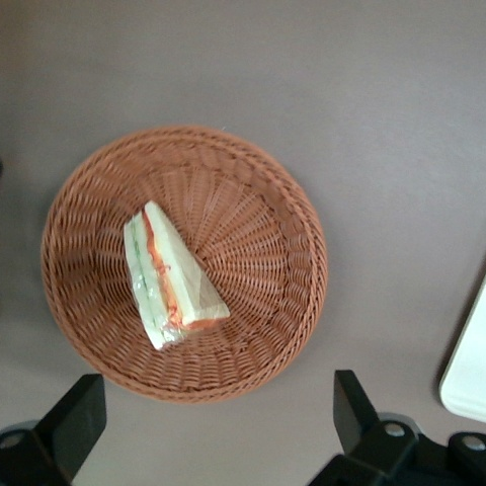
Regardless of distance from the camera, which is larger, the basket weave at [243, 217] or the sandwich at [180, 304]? basket weave
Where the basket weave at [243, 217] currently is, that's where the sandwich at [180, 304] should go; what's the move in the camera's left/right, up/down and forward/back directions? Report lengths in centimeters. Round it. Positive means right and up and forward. +5, +8, +8
